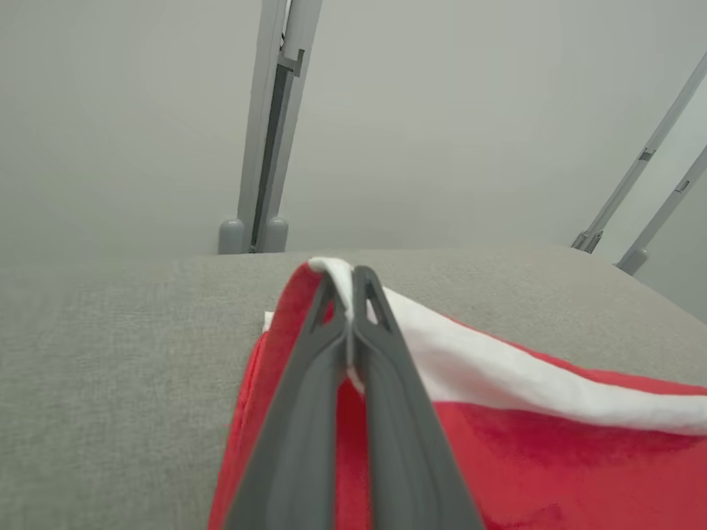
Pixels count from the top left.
The camera sees pixel x=48, y=241 at a depth of 48 centimetres.
Along the camera's viewing axis, pixel x=241, y=185 is 56 centimetres out.
Looking at pixel x=43, y=275 and pixel x=619, y=142, the one further back is pixel x=619, y=142.
Comparing pixel x=166, y=474 and pixel x=175, y=62, the more distant object is pixel x=175, y=62.
The distance from the camera to pixel x=406, y=157 is 65 centimetres.
